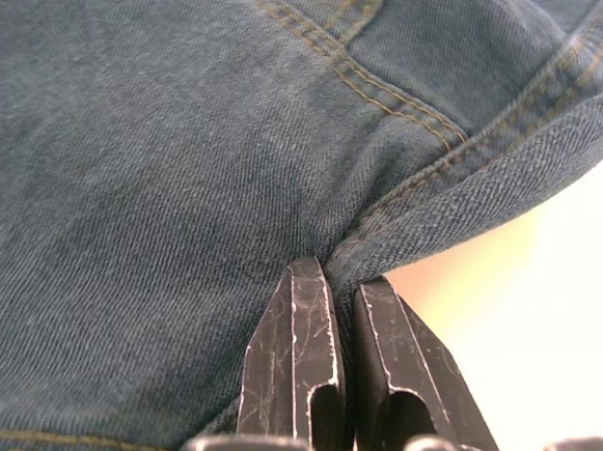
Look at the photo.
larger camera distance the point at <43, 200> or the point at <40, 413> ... point at <43, 200>
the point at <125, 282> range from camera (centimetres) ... 10.1
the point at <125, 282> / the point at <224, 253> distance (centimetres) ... 2.5
